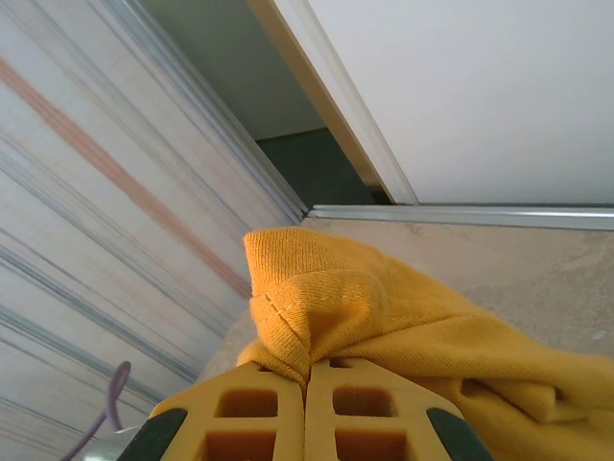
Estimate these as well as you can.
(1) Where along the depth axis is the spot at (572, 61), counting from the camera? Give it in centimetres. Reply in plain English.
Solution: From the lens, the spot at (572, 61) is about 46.0 cm away.
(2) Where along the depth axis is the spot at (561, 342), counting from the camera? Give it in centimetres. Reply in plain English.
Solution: From the lens, the spot at (561, 342) is about 45.0 cm away.
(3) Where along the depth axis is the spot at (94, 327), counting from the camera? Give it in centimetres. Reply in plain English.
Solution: From the lens, the spot at (94, 327) is about 70.6 cm away.
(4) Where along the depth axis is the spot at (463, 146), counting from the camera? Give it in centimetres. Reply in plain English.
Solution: From the lens, the spot at (463, 146) is about 65.6 cm away.
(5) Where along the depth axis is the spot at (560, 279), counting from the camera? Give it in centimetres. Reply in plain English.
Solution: From the lens, the spot at (560, 279) is about 50.0 cm away.
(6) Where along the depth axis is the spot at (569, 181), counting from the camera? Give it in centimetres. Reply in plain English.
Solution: From the lens, the spot at (569, 181) is about 59.6 cm away.
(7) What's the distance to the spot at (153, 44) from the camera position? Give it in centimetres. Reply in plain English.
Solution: The distance between the lens and the spot at (153, 44) is 72.7 cm.
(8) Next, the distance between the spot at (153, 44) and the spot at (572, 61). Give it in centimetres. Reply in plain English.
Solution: The distance of the spot at (153, 44) from the spot at (572, 61) is about 69.2 cm.
